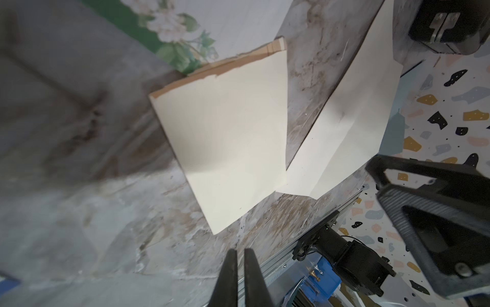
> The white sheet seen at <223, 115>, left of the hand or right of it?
Left.
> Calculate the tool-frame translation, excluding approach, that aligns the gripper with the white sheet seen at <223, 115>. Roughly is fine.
Left: 1 centimeter, then up: 6 centimeters.
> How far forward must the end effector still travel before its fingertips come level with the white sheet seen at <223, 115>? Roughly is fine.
5 centimeters.
